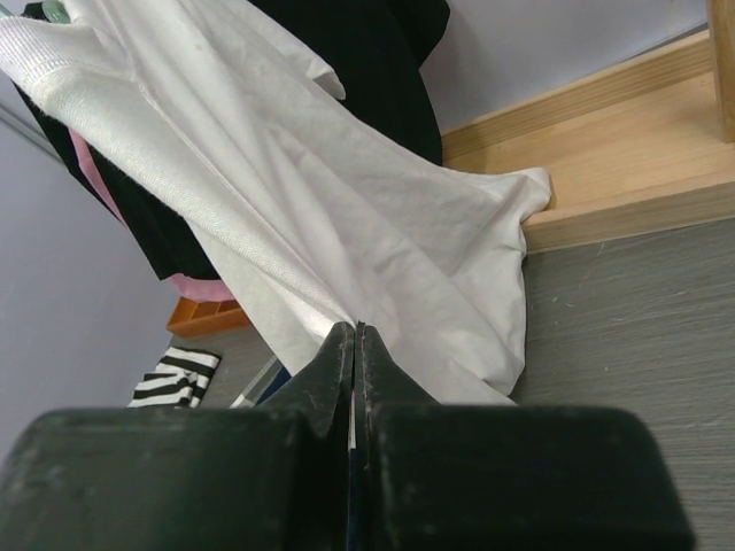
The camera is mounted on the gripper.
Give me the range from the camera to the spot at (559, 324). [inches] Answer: Approximately 18.8 inches
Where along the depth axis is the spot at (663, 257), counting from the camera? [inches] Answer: Approximately 17.7 inches
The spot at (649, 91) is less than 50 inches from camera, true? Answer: Yes
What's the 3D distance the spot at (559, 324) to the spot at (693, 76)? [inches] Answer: Approximately 14.1 inches
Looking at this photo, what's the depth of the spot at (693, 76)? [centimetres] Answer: Approximately 54.1 centimetres
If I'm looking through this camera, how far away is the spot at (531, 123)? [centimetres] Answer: Approximately 65.1 centimetres
